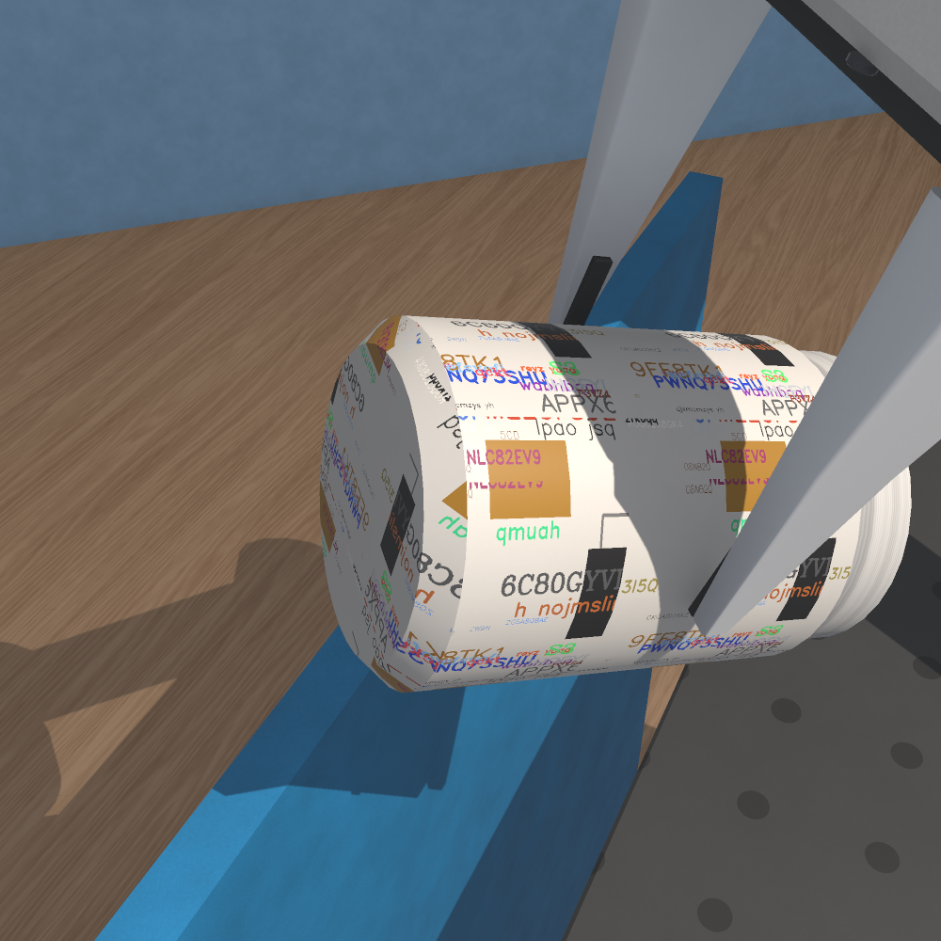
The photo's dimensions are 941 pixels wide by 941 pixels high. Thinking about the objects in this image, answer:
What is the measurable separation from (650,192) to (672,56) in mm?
32

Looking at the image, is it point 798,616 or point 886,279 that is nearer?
point 886,279

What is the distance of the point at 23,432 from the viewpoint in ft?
6.169

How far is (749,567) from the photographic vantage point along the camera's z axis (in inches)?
7.53

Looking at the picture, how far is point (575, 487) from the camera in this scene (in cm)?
19.8

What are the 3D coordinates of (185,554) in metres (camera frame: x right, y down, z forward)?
(-0.444, 0.131, 1.644)

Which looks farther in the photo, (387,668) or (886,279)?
(387,668)

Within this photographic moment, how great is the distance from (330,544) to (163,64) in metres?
2.242

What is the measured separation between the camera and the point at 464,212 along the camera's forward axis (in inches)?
96.18

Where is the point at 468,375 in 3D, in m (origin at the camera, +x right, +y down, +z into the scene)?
(0.000, -0.018, 0.198)

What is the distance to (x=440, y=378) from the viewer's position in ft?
0.645

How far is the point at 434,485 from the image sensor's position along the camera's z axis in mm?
191

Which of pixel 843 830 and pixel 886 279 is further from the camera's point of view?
pixel 843 830

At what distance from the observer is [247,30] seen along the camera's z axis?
2221 mm

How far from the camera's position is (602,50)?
8.091ft

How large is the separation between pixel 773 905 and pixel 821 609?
227 mm

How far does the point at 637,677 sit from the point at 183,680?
82.0 centimetres
